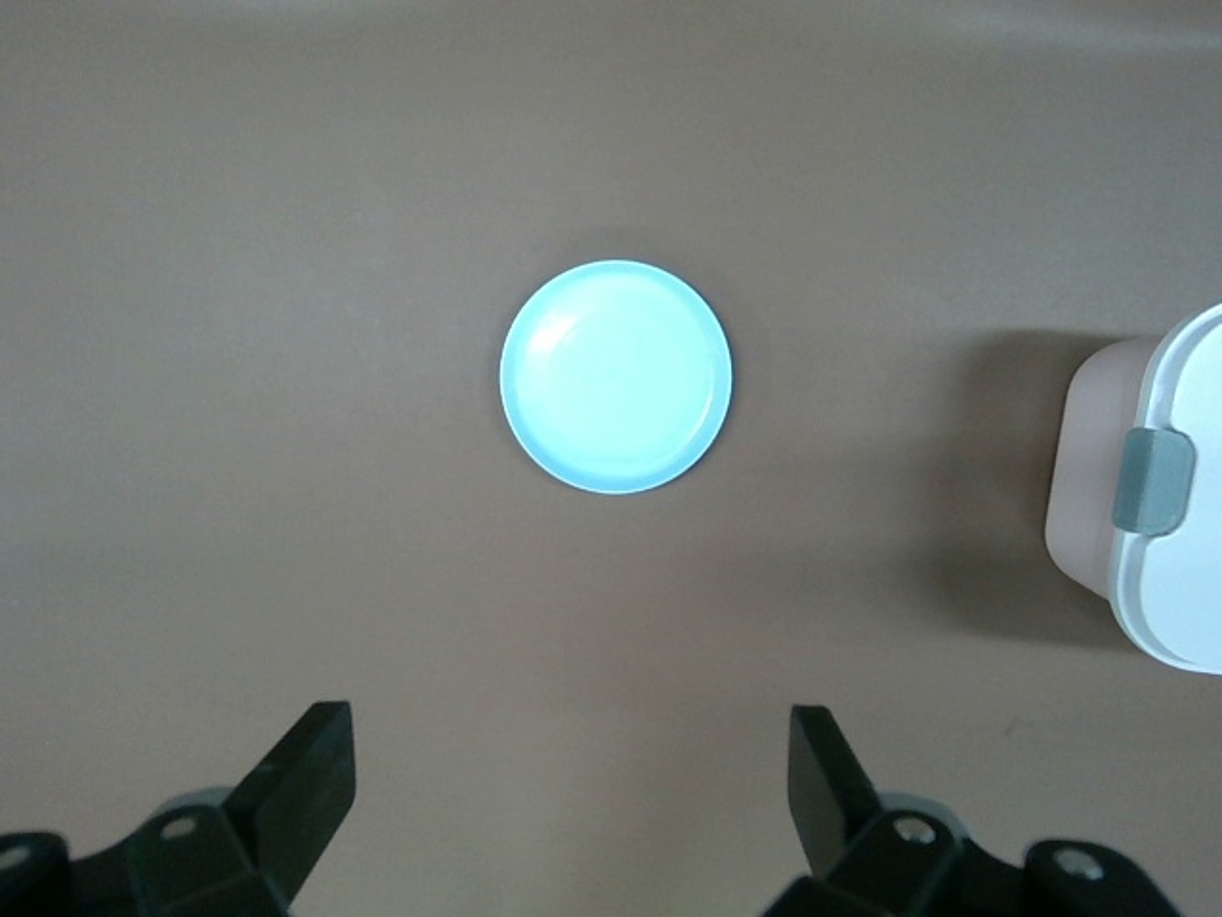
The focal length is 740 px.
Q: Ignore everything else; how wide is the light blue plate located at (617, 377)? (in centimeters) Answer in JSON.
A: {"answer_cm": 18.5}
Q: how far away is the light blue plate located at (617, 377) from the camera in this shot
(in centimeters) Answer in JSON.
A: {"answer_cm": 60.5}
